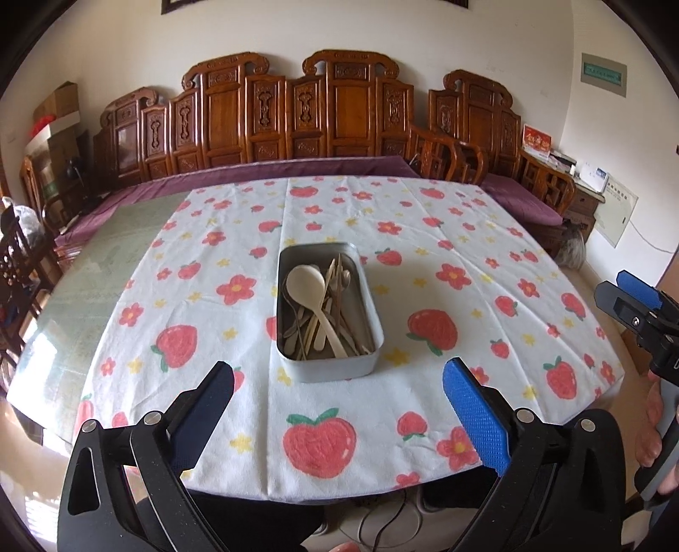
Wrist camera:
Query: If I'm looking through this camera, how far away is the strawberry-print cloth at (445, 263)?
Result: Around 478 mm
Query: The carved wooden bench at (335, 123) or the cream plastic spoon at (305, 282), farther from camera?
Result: The carved wooden bench
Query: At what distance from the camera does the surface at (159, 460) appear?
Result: Around 47 mm
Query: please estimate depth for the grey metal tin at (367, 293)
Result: Around 352 mm
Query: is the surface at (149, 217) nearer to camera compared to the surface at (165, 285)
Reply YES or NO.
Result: NO
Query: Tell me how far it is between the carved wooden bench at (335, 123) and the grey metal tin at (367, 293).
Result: Around 1232 mm
